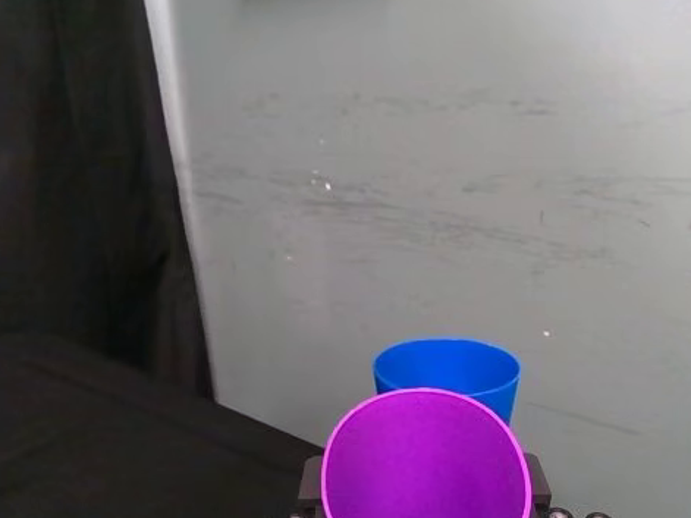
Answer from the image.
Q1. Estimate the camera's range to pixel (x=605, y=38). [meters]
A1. About 0.536 meters

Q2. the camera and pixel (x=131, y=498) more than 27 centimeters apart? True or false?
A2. True

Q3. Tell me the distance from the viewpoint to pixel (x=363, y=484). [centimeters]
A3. About 16.4 centimeters

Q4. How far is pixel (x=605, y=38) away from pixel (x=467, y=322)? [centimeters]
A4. About 34.2 centimeters

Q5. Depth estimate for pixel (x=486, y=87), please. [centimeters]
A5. About 62.3 centimeters

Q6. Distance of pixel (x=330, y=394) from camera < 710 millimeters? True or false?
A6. False

